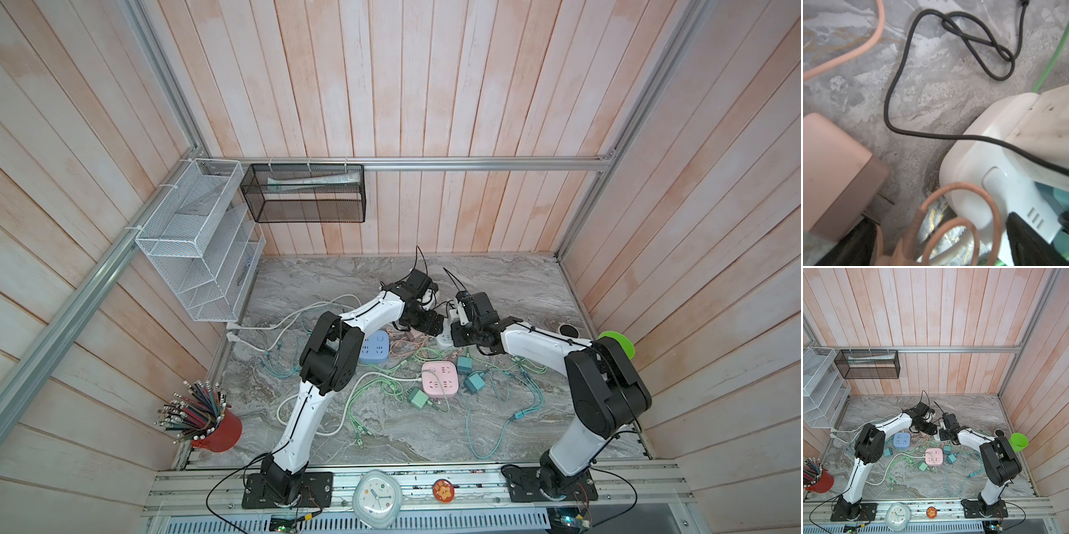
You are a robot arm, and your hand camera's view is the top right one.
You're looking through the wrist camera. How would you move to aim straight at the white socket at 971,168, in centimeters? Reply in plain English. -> Approximately 1.8 cm to the right and 3.5 cm up.
